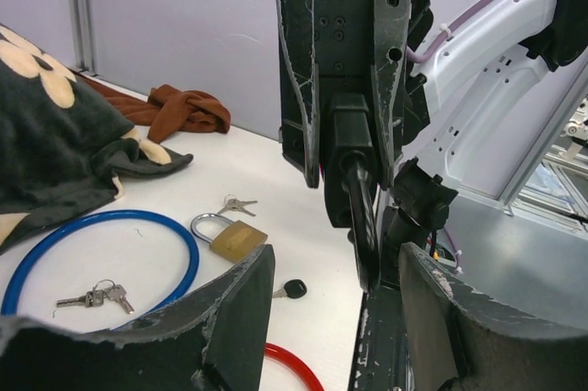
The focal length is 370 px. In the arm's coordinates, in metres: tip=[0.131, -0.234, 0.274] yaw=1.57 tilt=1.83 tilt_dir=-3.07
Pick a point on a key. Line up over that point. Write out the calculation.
Key: at (115, 292)
Spot straight below the gripper: (337, 250)
Gap right in the image ≈ -0.179 m
Gap up in the image ≈ 0.158 m (measured parallel to the ground, though from here the point appears below the landing spot)
Image right, in the arm's axes = (cos(yaw), sin(yaw)) = (cos(1.57), sin(1.57)) = (0.001, 1.000)
Image up, in the arm's axes = (-sin(yaw), cos(yaw)) = (-1.000, 0.001)
Move = gap right · image right + gap up · image up = -0.179 · (0.001, 1.000) + 0.158 · (-1.000, 0.001) = (-0.158, -0.179) m
Target = tip + move = (0.131, -0.234) + (-0.158, -0.179) = (-0.027, -0.413) m
Distance to move = √((-0.158)² + (-0.179)²) = 0.239 m
Lined up already (within 0.02 m)? 0.239 ≥ 0.02, so no
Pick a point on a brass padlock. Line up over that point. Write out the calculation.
Brass padlock: at (240, 239)
Spot straight below the gripper: (337, 250)
Gap right in the image ≈ -0.070 m
Gap up in the image ≈ 0.268 m
Image right, in the arm's axes = (cos(yaw), sin(yaw)) = (cos(1.57), sin(1.57)) = (0.001, 1.000)
Image up, in the arm's axes = (-sin(yaw), cos(yaw)) = (-1.000, 0.001)
Move = gap right · image right + gap up · image up = -0.070 · (0.001, 1.000) + 0.268 · (-1.000, 0.001) = (-0.268, -0.070) m
Target = tip + move = (0.131, -0.234) + (-0.268, -0.070) = (-0.137, -0.304) m
Distance to move = √((-0.268)² + (-0.070)²) = 0.277 m
Lined up already (within 0.02 m)? 0.277 ≥ 0.02, so no
